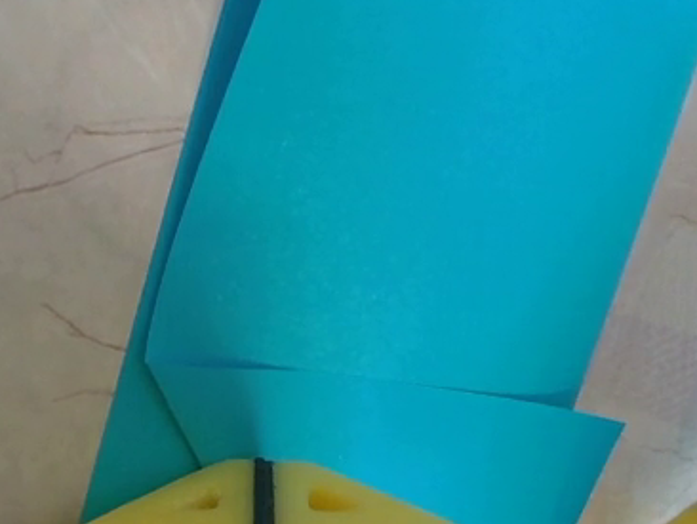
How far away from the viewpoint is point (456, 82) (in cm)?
9.9

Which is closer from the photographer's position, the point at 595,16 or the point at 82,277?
the point at 82,277

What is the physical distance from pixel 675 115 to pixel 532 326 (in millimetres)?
59

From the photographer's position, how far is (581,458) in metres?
0.15

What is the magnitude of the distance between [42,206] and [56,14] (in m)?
0.02

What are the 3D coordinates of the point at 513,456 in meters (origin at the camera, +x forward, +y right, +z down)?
(0.133, 0.028, 0.033)

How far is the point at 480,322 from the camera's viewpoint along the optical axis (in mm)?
117

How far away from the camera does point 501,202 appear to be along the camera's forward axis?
0.11 meters

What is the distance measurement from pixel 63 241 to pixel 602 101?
0.308ft

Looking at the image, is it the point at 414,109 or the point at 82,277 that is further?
the point at 414,109

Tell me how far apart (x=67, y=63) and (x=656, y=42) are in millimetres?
110

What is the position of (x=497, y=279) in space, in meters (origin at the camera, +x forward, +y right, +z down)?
(0.118, 0.022, 0.002)

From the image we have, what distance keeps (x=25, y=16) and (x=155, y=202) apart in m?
0.02

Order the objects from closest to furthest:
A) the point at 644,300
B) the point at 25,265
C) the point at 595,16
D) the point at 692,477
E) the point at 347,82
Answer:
the point at 25,265, the point at 347,82, the point at 595,16, the point at 644,300, the point at 692,477

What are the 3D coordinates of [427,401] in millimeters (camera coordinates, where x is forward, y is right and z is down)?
(113, 11, 20)

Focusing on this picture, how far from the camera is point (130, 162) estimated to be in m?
0.07

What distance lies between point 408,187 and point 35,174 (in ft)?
0.16

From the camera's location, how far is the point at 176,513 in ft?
0.25

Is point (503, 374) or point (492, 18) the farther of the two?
point (503, 374)

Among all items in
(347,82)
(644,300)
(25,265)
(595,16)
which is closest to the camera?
(25,265)

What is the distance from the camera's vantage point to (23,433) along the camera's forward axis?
71mm

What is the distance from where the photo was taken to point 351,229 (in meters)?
0.09

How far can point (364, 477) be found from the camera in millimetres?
107
